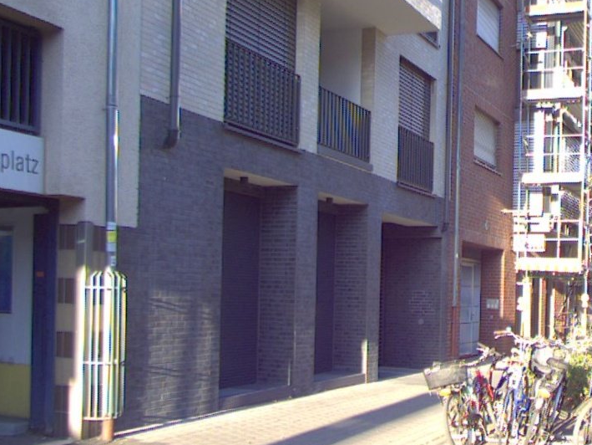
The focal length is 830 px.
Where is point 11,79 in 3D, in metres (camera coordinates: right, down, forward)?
(-2.87, -1.39, 9.39)

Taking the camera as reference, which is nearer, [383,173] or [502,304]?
[383,173]

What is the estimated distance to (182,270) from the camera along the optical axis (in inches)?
380

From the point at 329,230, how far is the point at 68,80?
6230 millimetres

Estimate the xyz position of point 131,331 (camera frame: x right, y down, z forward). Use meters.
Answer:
(-1.66, 1.10, 8.91)

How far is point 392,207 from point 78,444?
779 centimetres

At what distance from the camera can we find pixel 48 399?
8536 millimetres

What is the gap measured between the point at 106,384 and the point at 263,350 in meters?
3.84

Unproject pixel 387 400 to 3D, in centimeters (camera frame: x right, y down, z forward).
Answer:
(126, 234, 1121)

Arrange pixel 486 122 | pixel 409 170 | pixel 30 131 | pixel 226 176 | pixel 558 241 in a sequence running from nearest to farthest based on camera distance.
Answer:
pixel 30 131 < pixel 226 176 < pixel 409 170 < pixel 486 122 < pixel 558 241

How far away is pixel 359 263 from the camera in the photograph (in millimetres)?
13828

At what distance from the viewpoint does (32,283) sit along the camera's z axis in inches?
353

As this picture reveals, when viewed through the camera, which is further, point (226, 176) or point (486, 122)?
point (486, 122)

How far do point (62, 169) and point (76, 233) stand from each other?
0.63 meters

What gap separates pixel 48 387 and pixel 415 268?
383 inches

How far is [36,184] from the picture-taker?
8221 millimetres

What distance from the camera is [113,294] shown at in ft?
27.6

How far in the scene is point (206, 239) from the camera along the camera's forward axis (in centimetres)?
1006

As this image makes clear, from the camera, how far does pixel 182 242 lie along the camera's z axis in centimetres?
969

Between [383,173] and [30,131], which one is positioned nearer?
[30,131]

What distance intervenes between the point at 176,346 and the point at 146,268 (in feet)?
3.13

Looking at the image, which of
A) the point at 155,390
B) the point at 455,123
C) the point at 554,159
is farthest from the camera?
the point at 554,159

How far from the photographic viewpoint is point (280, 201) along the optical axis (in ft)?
39.4
